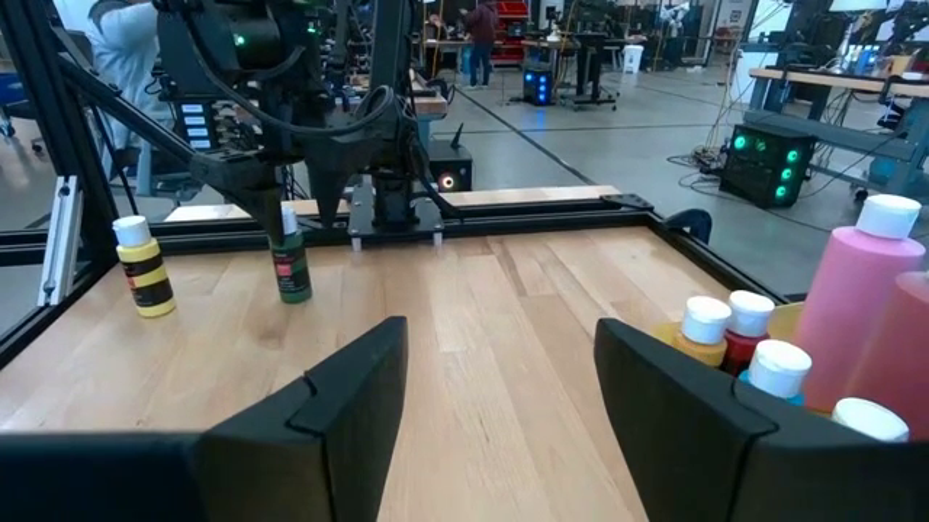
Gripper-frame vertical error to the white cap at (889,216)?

down 1.0 in

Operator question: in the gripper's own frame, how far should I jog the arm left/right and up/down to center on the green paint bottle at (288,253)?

left 7.4 in; down 4.2 in

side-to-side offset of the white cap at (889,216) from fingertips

right 10.5 in

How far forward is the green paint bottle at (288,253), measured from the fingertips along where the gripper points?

13.8 in

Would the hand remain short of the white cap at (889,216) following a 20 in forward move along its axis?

no

